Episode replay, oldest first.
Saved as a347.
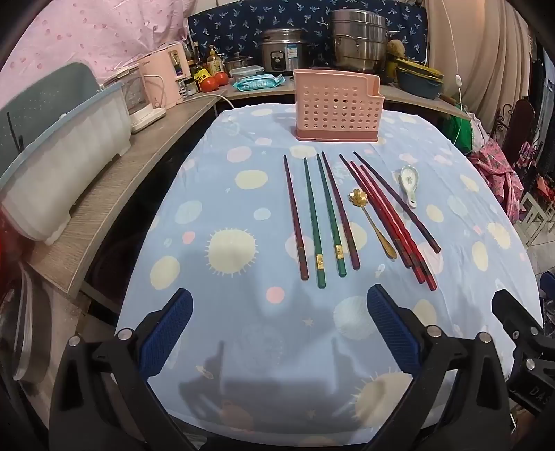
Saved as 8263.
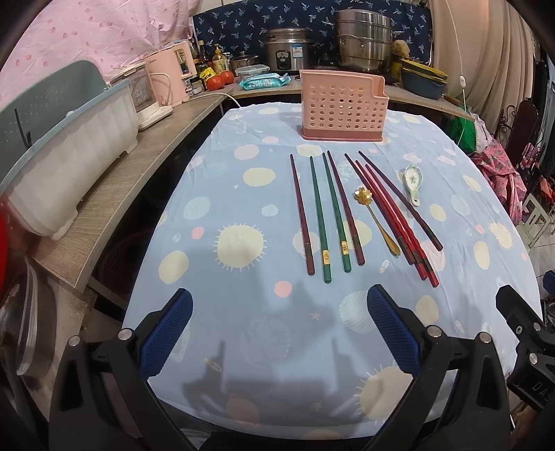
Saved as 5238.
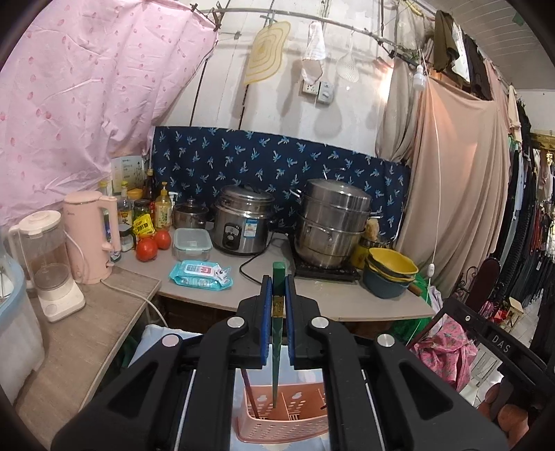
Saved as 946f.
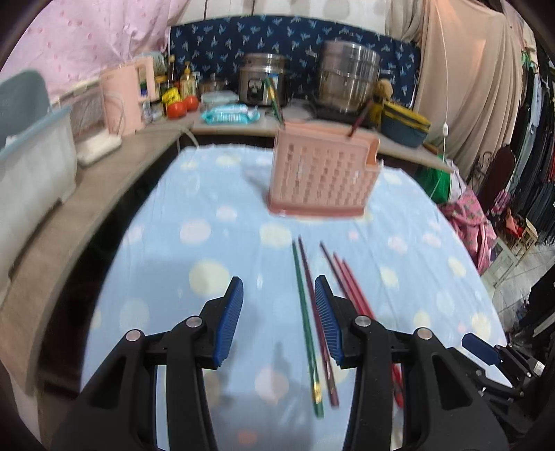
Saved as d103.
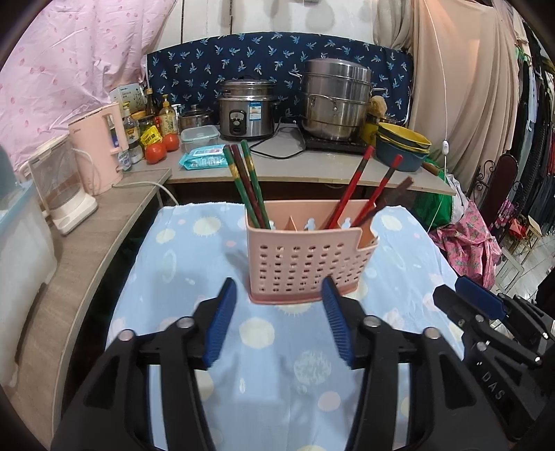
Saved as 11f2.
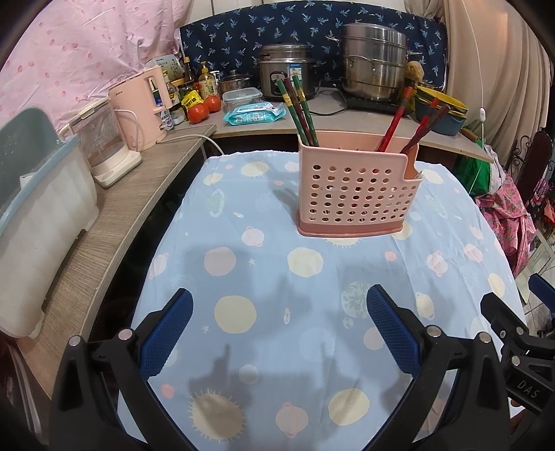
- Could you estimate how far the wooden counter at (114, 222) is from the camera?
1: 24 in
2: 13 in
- 2
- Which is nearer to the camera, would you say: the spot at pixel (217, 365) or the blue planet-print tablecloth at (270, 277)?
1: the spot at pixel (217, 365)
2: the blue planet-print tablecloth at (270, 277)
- 1
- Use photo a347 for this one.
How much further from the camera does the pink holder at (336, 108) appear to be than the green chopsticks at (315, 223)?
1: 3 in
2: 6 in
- 1
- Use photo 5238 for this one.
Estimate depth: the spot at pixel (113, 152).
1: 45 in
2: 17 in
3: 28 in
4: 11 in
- 3
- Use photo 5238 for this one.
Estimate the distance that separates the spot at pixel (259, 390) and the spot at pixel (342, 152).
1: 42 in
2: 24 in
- 1
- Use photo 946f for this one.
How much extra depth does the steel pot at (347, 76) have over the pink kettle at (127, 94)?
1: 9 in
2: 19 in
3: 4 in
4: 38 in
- 1
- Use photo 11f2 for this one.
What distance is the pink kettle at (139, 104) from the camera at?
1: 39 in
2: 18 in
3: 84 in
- 2
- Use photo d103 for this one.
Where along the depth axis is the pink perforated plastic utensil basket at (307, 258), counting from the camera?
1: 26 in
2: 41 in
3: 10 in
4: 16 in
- 3
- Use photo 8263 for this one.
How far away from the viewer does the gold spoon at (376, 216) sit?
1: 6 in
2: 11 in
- 2
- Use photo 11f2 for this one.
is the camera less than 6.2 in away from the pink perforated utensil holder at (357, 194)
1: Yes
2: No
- 2
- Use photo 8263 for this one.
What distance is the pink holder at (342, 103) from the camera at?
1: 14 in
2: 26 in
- 1
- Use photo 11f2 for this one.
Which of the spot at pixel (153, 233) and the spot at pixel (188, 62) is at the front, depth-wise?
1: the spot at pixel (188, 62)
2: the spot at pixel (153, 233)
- 2
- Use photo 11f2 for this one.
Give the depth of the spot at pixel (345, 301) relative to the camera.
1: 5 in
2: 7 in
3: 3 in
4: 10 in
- 4
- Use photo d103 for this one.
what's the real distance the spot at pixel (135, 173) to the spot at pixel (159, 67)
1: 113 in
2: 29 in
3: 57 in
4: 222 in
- 2
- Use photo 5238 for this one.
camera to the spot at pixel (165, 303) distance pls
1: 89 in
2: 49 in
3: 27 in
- 3
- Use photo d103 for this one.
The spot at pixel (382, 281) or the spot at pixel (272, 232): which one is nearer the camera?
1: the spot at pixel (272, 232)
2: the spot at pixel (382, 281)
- 1
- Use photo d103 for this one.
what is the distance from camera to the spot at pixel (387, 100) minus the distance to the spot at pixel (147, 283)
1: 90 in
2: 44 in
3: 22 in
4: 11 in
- 3
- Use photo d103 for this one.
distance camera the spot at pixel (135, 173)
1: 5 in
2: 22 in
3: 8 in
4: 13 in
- 2
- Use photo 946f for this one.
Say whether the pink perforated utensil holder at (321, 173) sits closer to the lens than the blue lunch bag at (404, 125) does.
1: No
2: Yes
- 2
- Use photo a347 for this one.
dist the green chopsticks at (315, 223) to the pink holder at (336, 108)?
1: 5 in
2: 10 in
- 2
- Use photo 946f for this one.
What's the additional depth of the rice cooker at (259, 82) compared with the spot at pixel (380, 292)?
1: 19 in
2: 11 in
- 1
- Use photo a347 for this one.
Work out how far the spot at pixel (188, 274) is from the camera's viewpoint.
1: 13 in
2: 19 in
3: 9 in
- 3
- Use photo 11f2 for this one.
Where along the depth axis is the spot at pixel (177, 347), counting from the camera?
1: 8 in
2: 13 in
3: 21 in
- 1
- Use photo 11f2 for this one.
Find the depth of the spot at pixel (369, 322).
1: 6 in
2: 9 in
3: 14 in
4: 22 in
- 2
